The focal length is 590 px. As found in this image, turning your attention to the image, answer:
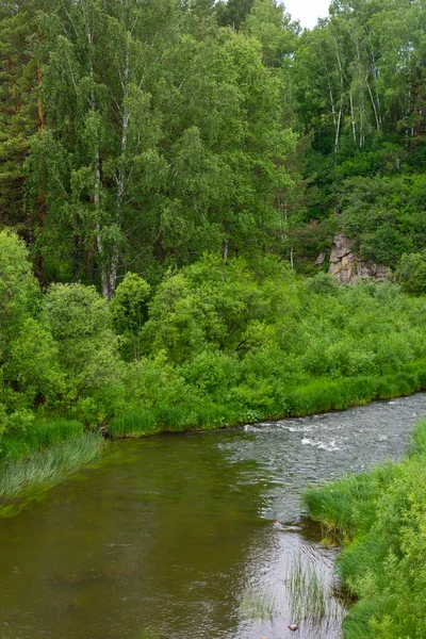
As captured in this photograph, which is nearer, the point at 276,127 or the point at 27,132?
the point at 27,132

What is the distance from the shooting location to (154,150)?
86.3 feet

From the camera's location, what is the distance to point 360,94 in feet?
195

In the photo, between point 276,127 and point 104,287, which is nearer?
point 104,287

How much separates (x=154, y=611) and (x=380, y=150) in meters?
56.4

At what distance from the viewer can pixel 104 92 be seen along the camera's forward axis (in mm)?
26875

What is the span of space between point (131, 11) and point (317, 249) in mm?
31513

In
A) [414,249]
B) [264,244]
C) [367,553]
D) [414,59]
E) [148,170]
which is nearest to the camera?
[367,553]

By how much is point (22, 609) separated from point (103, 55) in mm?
25616

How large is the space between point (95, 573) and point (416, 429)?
34.0ft

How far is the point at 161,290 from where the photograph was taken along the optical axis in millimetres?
23172

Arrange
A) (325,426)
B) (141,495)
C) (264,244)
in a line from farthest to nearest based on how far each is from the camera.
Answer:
1. (264,244)
2. (325,426)
3. (141,495)

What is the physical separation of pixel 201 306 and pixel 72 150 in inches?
421

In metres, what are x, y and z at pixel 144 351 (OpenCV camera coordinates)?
(-2.64, 1.25, 22.78)

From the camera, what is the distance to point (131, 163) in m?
27.0

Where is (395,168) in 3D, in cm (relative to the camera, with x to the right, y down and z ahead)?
(1728, -1426, 5619)

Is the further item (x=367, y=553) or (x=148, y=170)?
(x=148, y=170)

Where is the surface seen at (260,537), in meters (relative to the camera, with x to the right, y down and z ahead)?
(0.89, 4.07, 11.09)

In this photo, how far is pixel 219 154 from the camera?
31469 millimetres

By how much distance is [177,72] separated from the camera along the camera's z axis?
29.5m

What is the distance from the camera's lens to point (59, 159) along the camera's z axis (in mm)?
26188

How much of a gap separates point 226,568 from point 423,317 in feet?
86.5

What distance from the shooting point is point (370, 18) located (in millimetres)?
66312
